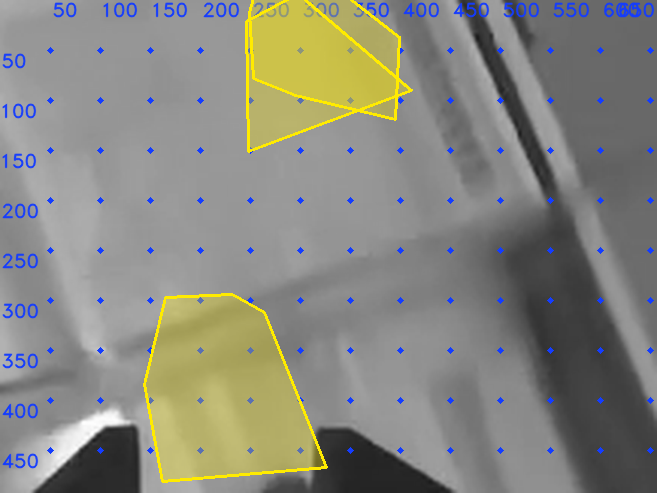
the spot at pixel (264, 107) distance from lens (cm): 35.6
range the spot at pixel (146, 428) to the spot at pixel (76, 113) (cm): 11.0
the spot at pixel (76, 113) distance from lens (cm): 33.0
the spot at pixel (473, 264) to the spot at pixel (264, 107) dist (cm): 9.6
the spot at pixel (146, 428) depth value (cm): 31.6
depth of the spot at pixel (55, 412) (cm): 30.6
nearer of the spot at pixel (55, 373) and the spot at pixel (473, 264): spot at pixel (55, 373)
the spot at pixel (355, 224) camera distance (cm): 35.9
